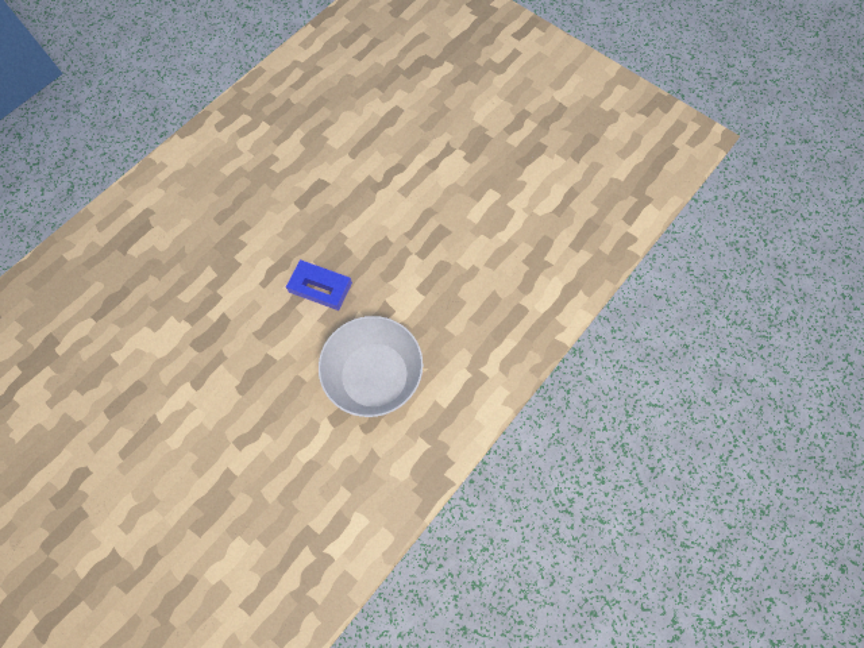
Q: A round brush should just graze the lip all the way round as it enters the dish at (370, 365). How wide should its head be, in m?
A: 0.10 meters
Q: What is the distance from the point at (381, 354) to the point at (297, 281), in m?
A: 0.13 meters
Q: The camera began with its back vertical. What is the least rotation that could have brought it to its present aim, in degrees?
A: 70°
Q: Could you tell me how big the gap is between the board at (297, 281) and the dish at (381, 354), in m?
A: 0.04 meters
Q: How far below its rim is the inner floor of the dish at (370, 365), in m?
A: 0.04 meters
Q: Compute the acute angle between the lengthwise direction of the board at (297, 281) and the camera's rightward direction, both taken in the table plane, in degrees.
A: 21°
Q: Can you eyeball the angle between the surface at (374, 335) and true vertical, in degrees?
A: 26°
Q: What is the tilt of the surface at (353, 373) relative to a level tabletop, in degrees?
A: 0°
